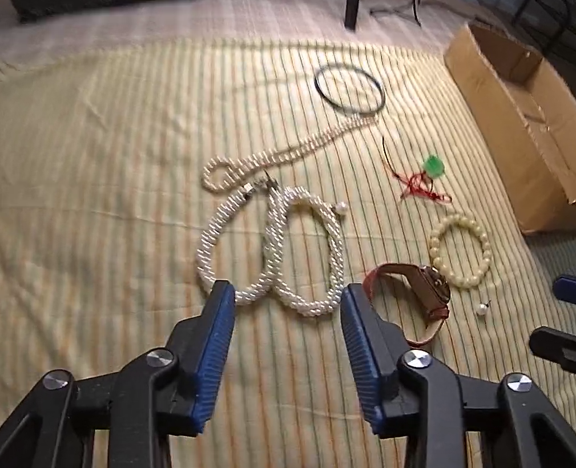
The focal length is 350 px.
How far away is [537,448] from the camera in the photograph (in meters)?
0.048

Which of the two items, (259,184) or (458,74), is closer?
(259,184)

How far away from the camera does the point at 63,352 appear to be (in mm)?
162

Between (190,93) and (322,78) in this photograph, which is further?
(322,78)

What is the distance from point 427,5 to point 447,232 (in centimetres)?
45.0

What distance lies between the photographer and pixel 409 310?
0.221 m

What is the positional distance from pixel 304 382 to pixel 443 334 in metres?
0.102

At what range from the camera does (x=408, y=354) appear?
81mm

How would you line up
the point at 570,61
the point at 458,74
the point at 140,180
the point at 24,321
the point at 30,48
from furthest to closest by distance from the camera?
1. the point at 570,61
2. the point at 458,74
3. the point at 30,48
4. the point at 140,180
5. the point at 24,321

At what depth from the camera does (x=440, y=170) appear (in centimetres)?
28.3

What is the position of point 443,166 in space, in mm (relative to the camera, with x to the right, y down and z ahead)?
(137, -57, 285)

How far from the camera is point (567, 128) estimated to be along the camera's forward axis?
1.103ft

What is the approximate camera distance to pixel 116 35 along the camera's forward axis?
28.1 centimetres

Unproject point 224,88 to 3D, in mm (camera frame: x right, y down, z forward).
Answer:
(-53, -121, 272)

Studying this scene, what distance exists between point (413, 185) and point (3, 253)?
0.992 ft

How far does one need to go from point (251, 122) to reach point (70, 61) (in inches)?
7.34

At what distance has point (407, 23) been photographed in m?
0.411

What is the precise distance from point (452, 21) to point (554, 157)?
0.950 feet

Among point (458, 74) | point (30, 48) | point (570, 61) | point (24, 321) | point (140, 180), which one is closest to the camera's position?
point (24, 321)

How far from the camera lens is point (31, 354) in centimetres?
15.6

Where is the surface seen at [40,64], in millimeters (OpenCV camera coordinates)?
(-235, -154, 243)

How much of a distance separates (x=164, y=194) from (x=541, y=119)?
466mm

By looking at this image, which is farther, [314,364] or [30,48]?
[30,48]
